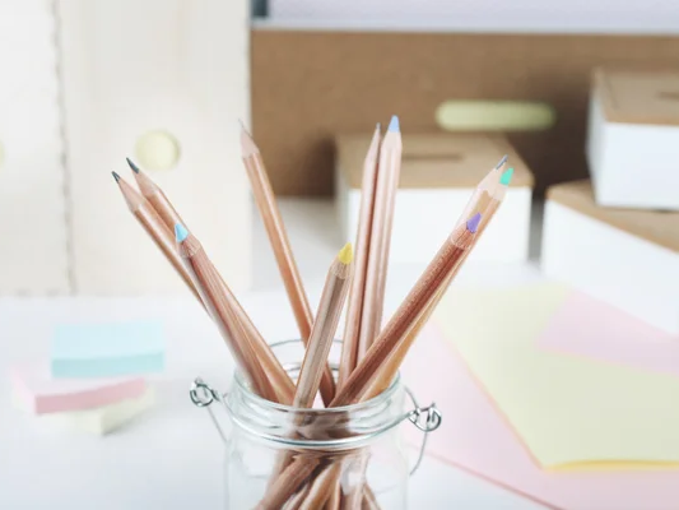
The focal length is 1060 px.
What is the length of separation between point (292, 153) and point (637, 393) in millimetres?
418

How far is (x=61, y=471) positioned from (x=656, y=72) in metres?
0.58

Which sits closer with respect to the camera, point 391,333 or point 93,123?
point 391,333

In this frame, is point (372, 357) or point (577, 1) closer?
point (372, 357)

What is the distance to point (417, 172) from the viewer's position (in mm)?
782

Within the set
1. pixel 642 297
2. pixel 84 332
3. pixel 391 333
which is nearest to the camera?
pixel 391 333

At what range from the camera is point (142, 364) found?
561 mm

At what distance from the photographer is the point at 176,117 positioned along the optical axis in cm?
68

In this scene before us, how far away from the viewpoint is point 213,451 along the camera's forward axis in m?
0.53

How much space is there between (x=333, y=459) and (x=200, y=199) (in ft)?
1.10

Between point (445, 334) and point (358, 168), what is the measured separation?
17cm

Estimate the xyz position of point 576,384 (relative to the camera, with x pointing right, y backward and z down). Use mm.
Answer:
(134, -600, 73)

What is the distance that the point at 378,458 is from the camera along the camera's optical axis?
0.42 metres

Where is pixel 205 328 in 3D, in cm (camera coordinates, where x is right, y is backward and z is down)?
(-8, -67, 5)

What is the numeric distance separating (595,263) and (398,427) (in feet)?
1.12

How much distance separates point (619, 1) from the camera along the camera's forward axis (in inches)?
37.0

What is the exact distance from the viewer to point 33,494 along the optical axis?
0.49 m

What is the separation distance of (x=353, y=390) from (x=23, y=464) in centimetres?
20

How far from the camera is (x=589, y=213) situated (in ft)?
2.40

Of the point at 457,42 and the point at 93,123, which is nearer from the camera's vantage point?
the point at 93,123

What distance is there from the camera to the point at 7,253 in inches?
27.8

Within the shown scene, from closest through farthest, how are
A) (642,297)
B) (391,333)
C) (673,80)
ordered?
(391,333) < (642,297) < (673,80)

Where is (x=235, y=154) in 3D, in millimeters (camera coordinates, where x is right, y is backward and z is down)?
(-68, -691, -65)
